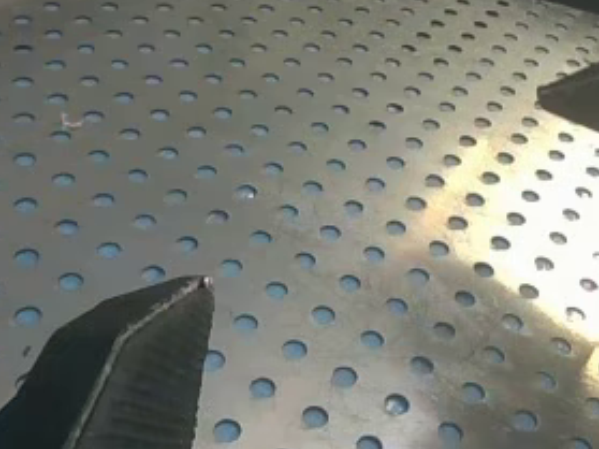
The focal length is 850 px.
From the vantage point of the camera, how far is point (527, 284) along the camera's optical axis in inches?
9.55

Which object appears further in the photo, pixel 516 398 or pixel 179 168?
pixel 179 168

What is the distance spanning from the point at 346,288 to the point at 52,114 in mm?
113

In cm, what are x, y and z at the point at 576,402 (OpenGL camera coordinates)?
(7.2, -4.6, -21.2)

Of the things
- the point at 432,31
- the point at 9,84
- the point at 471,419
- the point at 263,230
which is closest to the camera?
the point at 471,419

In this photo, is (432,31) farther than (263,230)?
Yes

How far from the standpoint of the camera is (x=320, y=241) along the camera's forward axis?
24.4 cm

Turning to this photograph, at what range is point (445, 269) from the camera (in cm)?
24.2

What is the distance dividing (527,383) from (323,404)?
0.055 metres

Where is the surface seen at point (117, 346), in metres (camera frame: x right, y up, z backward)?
(-0.017, -0.012, -0.081)

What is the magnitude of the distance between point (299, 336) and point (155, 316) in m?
0.128

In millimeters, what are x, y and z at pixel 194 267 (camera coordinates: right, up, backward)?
(-28, -12, -231)

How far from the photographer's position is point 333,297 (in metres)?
0.227

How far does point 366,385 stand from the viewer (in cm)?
20.7

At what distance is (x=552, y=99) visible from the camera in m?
0.205

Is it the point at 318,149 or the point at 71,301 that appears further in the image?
the point at 318,149

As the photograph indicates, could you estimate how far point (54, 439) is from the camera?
0.230 feet

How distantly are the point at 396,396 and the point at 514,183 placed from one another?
0.104 m

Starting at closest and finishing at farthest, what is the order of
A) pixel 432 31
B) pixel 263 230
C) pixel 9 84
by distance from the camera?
pixel 263 230 < pixel 9 84 < pixel 432 31

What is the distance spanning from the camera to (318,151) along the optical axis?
0.279 m

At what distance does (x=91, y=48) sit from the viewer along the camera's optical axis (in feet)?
1.018

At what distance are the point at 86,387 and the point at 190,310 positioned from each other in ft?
0.083

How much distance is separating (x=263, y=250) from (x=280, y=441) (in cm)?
6.3
